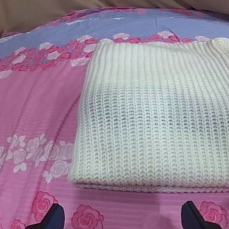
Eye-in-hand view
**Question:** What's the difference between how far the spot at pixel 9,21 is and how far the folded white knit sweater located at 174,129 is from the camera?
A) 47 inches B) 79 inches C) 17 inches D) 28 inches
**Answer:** C)

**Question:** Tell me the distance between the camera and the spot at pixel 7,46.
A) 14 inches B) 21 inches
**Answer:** B)

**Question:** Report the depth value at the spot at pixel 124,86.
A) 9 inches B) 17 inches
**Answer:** A)

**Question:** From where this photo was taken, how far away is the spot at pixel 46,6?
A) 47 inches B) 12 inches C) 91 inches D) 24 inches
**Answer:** D)

